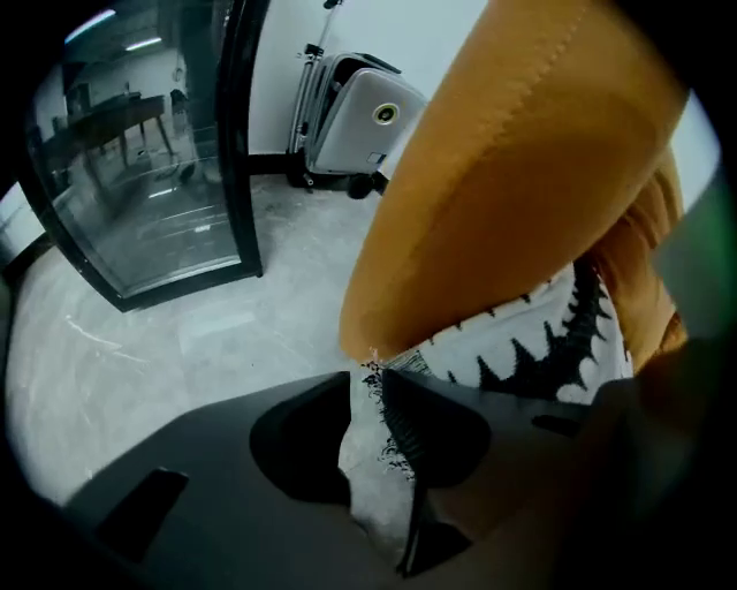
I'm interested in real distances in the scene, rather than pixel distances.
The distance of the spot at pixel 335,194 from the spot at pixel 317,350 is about 28.6 in.
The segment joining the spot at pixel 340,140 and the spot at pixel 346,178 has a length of 11.0 in.
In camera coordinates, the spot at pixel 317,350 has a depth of 14.0 in.
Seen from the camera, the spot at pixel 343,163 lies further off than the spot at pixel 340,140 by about 4.7 in.
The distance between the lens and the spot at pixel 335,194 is 30.1 in.
